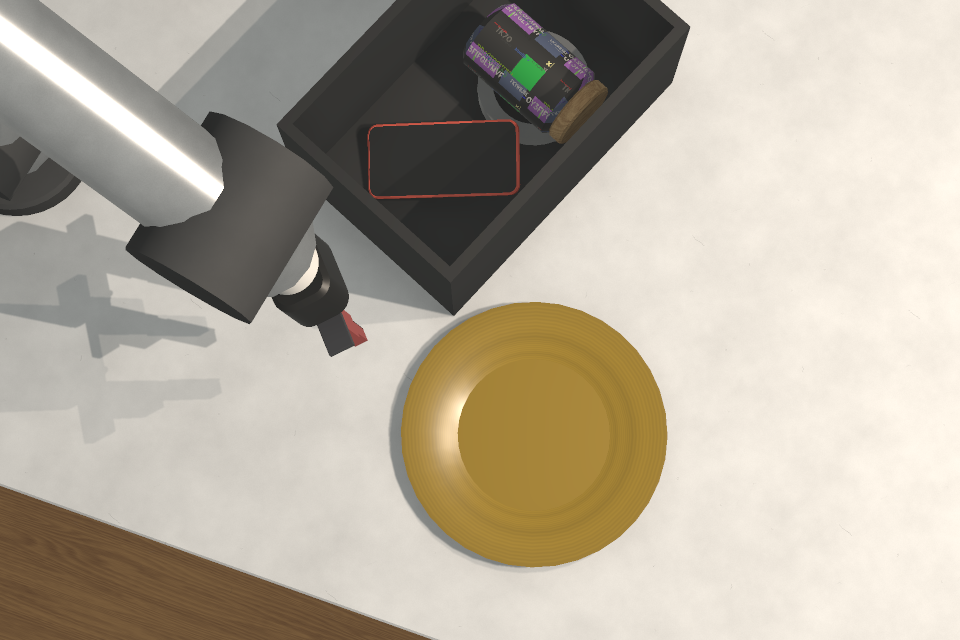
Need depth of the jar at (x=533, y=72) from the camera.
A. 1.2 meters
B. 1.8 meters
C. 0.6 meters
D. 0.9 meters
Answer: B
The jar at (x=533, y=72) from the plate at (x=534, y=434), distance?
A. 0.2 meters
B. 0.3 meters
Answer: B
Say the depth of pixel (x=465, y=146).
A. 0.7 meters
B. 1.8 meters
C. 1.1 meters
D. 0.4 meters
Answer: B
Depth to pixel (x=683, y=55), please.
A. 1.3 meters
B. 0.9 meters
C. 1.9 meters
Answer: C
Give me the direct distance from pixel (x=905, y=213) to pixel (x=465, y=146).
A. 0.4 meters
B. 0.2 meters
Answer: A
